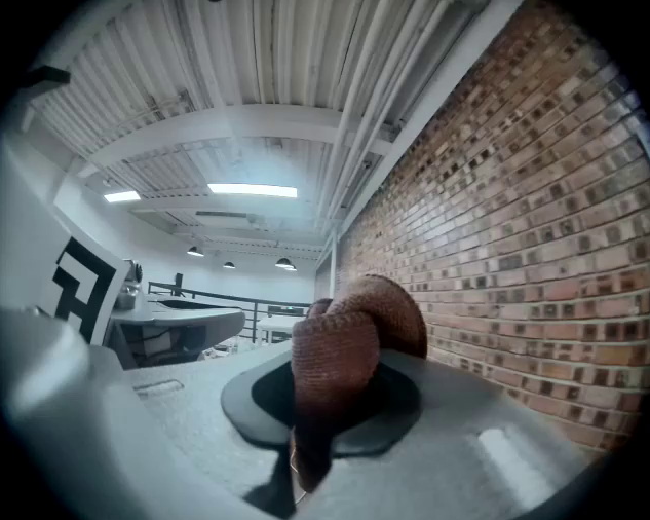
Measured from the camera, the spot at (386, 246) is 1.4 metres away.
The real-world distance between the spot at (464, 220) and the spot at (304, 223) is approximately 3.4 metres.
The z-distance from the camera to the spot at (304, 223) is 3.7 metres.
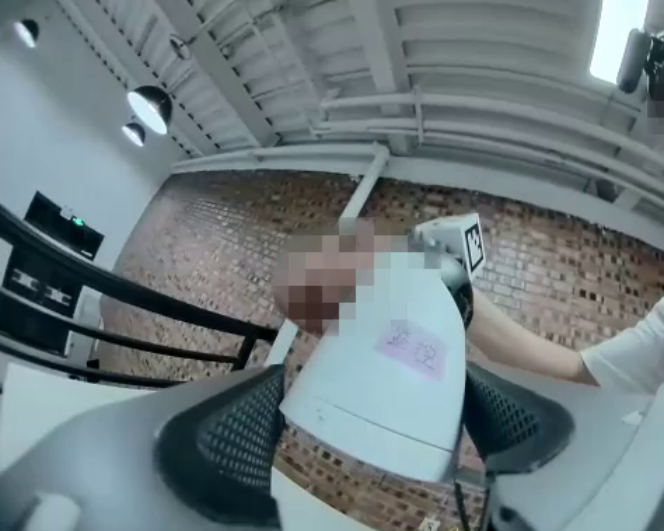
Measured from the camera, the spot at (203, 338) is 1.7 metres away.
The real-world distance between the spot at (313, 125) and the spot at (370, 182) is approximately 0.9 metres.
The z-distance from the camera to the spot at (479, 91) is 1.0 metres.
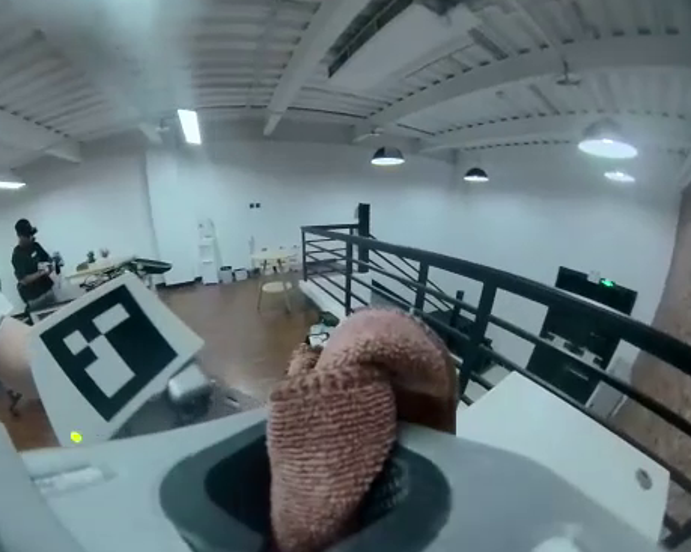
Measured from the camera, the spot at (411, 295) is 5.2 metres away.
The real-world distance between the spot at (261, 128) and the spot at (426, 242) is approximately 4.8 metres.
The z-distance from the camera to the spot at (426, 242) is 6.2 metres.
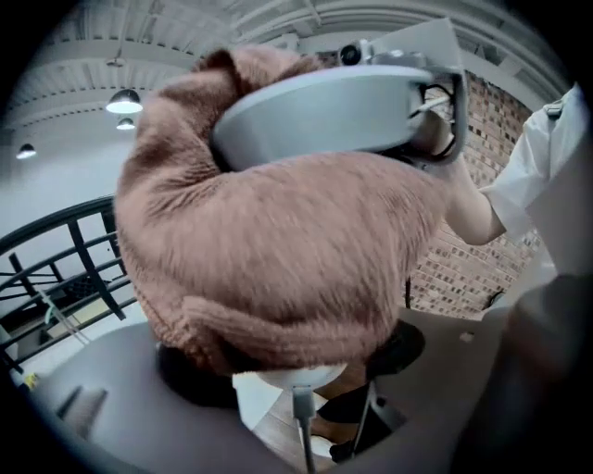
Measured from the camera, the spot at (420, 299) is 1.0 metres away.
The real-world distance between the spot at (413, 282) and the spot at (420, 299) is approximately 0.2 metres.
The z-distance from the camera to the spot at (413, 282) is 1.0 metres.
